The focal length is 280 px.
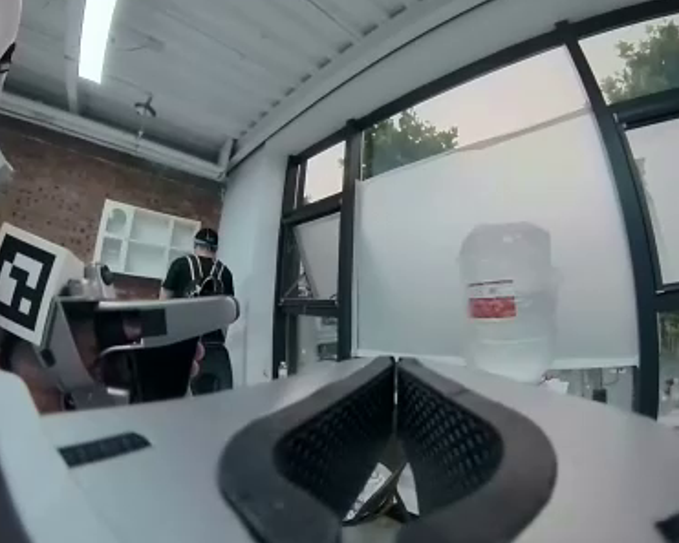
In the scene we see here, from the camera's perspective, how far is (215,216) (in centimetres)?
339.3

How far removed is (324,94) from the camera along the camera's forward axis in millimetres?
1916

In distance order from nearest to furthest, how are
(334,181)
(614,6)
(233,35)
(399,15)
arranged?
(614,6) < (399,15) < (233,35) < (334,181)

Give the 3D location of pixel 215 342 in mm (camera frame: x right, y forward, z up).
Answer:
(-809, 1798, -467)

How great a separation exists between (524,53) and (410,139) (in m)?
0.92

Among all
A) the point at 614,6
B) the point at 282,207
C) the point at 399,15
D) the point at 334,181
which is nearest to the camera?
the point at 614,6

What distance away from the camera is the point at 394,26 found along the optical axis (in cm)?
129.8

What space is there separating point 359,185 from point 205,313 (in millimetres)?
1950

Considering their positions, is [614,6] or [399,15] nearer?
[614,6]

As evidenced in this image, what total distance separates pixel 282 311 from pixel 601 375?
2403 millimetres

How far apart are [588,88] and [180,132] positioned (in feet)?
12.25

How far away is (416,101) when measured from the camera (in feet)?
5.41

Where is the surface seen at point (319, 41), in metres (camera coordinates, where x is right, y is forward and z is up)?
(-0.221, 1.589, 1.605)

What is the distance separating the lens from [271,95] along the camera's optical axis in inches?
87.89

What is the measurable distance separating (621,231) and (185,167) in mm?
3850

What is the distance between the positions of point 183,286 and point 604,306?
2.30 m

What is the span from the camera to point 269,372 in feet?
8.38

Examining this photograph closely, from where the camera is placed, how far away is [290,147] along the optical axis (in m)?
2.64

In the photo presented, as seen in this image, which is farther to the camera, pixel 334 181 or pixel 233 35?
pixel 334 181

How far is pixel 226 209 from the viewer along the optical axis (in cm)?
333.2

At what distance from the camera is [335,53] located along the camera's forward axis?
1.70 meters

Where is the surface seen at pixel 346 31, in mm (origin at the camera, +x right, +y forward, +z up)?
(-28, 1482, 1607)

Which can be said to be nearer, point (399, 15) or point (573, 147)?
point (573, 147)
